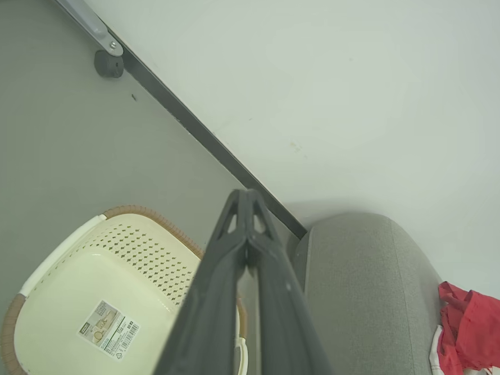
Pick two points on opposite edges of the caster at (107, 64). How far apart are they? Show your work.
True span ≈ 6.4 cm
Edge pixels: (94, 64), (123, 64)
Apparent span = 123 − 94 = 29 px
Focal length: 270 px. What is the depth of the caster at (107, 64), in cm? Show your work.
Distance from the camera = focal length × true span ÷ apparent span = 270 × 6.4 ÷ 29 = 59.6 cm
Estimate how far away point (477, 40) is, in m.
0.478
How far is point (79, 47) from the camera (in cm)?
59.8
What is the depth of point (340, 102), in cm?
61.3
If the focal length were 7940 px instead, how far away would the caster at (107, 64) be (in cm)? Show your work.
Distance from the camera = focal length × true span ÷ apparent span = 7940 × 6.4 ÷ 29 = 1752.3 cm
